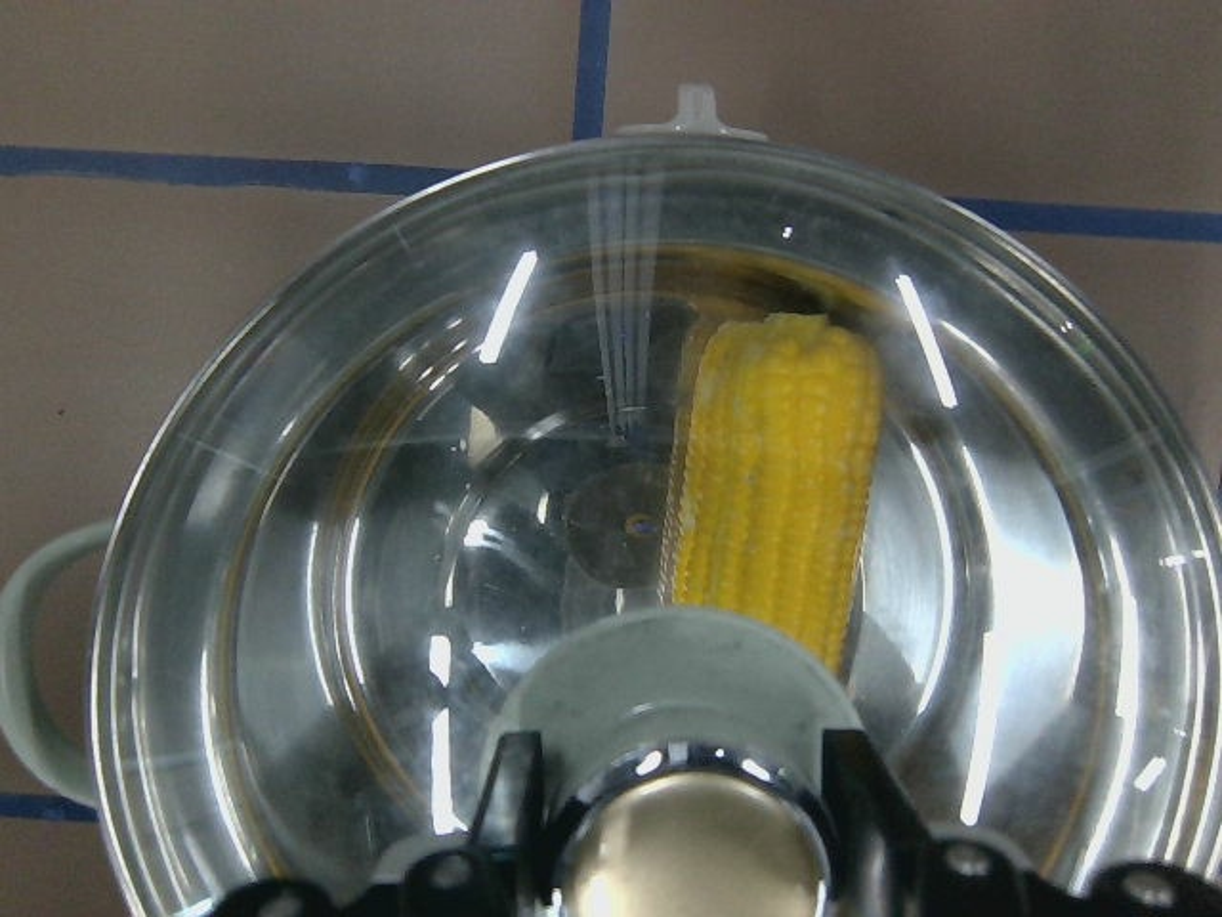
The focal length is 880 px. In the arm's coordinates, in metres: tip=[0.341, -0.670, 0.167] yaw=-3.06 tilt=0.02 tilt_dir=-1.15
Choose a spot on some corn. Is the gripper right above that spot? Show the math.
Corn: at (778, 425)
Where the gripper would land: (682, 784)
Offset right in the image ≈ 0.030 m
Offset up in the image ≈ 0.062 m
Image right, in the arm's axes = (cos(yaw), sin(yaw)) = (cos(-3.06), sin(-3.06)) = (-0.997, -0.082)
Image up, in the arm's axes = (-sin(yaw), cos(yaw)) = (0.082, -0.997)
Move = offset right × image right + offset up × image up = 0.030 × (-0.997, -0.082) + 0.062 × (0.082, -0.997) = (-0.025, -0.064) m
Goal = tip + move = (0.341, -0.670) + (-0.025, -0.064) = (0.316, -0.734) m
Distance to move = √((-0.025)² + (-0.064)²) = 0.069 m
Lined up (within 0.02 m)? 0.069 ≥ 0.02, so no
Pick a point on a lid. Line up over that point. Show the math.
Lid: at (401, 488)
Where the gripper would land: (682, 784)
Offset right in the image ≈ -0.075 m
Offset up in the image ≈ 0.044 m
Image right, in the arm's axes = (cos(yaw), sin(yaw)) = (cos(-3.06), sin(-3.06)) = (-0.997, -0.082)
Image up, in the arm's axes = (-sin(yaw), cos(yaw)) = (0.082, -0.997)
Move = offset right × image right + offset up × image up = -0.075 × (-0.997, -0.082) + 0.044 × (0.082, -0.997) = (0.078, -0.038) m
Goal = tip + move = (0.341, -0.670) + (0.078, -0.038) = (0.419, -0.708) m
Distance to move = √(0.078² + (-0.038)²) = 0.087 m
Lined up before the move (within 0.02 m)? 0.087 ≥ 0.02, so no
